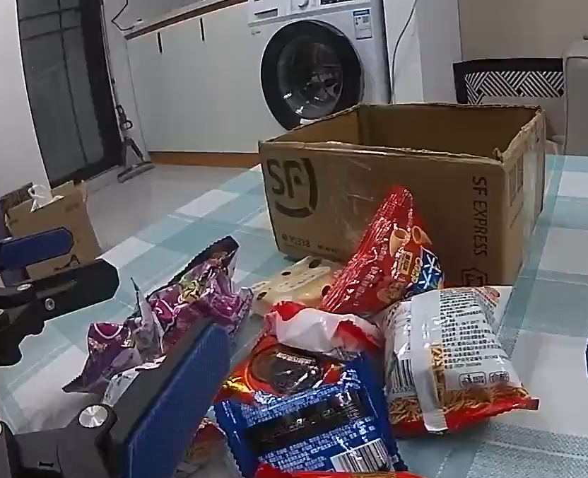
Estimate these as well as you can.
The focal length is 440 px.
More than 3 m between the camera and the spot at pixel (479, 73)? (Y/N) N
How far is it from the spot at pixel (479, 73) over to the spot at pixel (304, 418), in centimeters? Around 203.1 cm
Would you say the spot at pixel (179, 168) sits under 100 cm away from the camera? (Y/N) N
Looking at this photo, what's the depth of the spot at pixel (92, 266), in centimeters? Around 18.4 cm
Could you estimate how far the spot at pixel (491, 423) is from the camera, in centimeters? Around 18.5 cm
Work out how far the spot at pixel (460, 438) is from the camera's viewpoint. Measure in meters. Around 0.183 m
